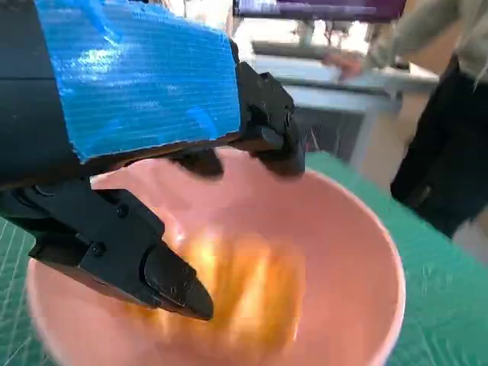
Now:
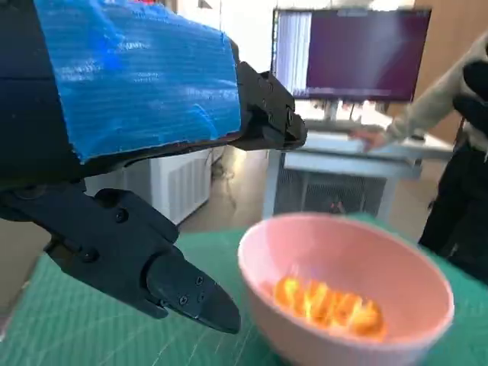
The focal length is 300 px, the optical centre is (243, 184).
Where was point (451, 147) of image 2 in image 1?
[435, 78]
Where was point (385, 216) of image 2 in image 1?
[360, 156]
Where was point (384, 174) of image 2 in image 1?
[360, 109]
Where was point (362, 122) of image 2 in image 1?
[340, 46]
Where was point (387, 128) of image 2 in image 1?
[367, 54]
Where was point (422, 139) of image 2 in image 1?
[404, 68]
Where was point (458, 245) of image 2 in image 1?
[431, 188]
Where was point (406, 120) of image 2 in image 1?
[389, 44]
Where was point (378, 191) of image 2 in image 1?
[354, 129]
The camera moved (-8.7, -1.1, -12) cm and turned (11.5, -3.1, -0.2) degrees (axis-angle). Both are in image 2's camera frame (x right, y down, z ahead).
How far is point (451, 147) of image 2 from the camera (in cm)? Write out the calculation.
Same point in image 1: (435, 78)
Lens distortion: small
Corrected for the turn = (435, 78) rotated by (-11.5, 3.1, 0.2) degrees = (449, 140)
Parallax in y = 140 - 147 = -7 px, too small to triangulate
Depth by eye ~ 112.8 cm
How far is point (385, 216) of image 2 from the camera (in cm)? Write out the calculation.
Same point in image 1: (360, 156)
Lens distortion: small
Corrected for the turn = (360, 156) rotated by (-11.5, 3.1, 0.2) degrees = (379, 217)
Parallax in x = 379 - 385 = -6 px, too small to triangulate
Depth by eye ~ 142.8 cm
